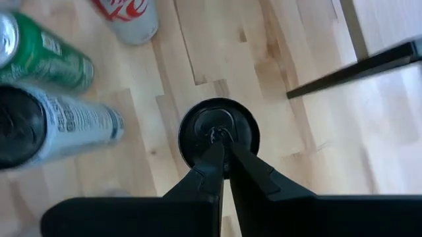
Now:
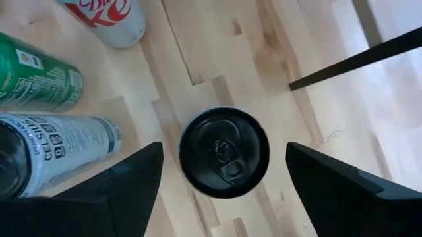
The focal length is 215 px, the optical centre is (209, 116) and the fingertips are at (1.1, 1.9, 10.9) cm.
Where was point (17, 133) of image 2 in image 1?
[39, 104]
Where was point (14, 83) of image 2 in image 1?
[36, 63]
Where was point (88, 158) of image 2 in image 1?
[93, 138]
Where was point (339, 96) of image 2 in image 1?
[334, 109]
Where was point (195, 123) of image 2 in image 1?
[194, 111]
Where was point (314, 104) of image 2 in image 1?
[308, 114]
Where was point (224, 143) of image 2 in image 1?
[219, 130]
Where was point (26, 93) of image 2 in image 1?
[44, 75]
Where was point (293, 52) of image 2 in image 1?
[292, 64]
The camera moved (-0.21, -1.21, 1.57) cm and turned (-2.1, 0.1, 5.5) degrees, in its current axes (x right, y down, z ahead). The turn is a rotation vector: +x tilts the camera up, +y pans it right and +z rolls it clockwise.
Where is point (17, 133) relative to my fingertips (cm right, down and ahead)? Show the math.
Same point in image 1: (39, 104)
Lens distortion: small
With the camera's turn undone = (39, 104) rotated by (2.1, -0.1, -5.5) degrees = (37, 113)
Disparity in x = 37 - 17 = 20 px
Pixels from centre = 37 - 209 = -172 px
Depth = (focal length · move right - pixels from centre · move ahead) / disparity = (215 · (-0.21) - (-172) · 1.57) / 20 = (-45.15 - (-270.04)) / 20 = 224.89 / 20 = 11.2 cm
Right of the camera ≈ -10.2 cm
Down from the camera ≈ 0.9 cm
Offset = (right, down, depth) - fingertips = (-10.2, 0.9, 11.2) - (1.1, 1.9, 10.9) = (-11.3, -1.0, 0.3) cm
Between the fingers? no
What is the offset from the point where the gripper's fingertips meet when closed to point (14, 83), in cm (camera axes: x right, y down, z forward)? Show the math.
Same point in image 1: (36, 63)
Lens distortion: small
With the camera's turn undone = (36, 63) rotated by (2.1, -0.1, -5.5) degrees = (29, 72)
Disparity in x = 29 - 14 = 15 px
Pixels from centre = 29 - 209 = -180 px
Depth = (focal length · move right - pixels from centre · move ahead) / disparity = (215 · (-0.21) - (-180) · 1.57) / 15 = (-45.15 - (-282.6)) / 15 = 237.45 / 15 = 15.8 cm
Right of the camera ≈ -14.5 cm
Down from the camera ≈ -2.5 cm
Offset = (right, down, depth) - fingertips = (-14.5, -2.5, 15.8) - (1.1, 1.9, 10.9) = (-15.6, -4.4, 4.9) cm
Between the fingers? no
